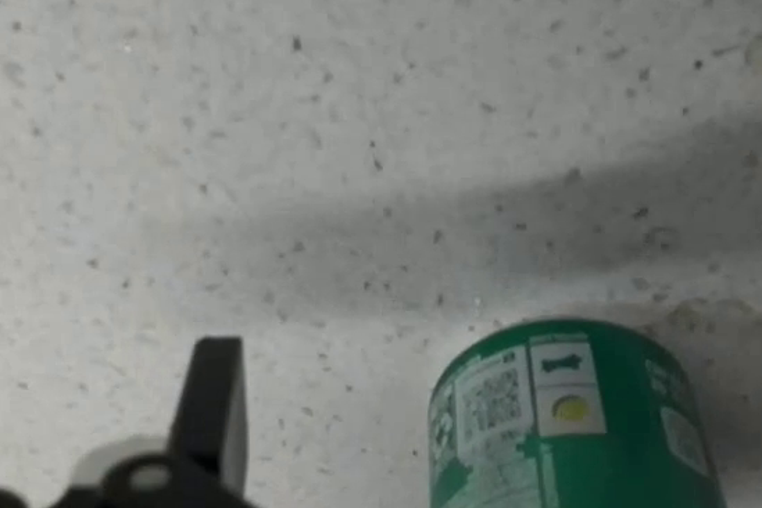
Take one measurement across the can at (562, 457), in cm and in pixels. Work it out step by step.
Actual size ≈ 5.4 cm
Endpoints: (429, 466), (707, 448)
Size in the image = √((707 - 429)² + (466 - 448)²) = 279 px
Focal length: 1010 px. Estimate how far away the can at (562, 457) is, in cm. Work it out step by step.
Distance = focal length × actual size / size in the image = 1010 × 5.4 / 279 = 19.5 cm
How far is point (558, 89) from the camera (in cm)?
18.1
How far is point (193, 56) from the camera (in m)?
0.18
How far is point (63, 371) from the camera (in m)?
0.23
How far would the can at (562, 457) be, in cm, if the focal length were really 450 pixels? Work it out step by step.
Distance = focal length × actual size / size in the image = 450 × 5.4 / 279 = 8.7 cm
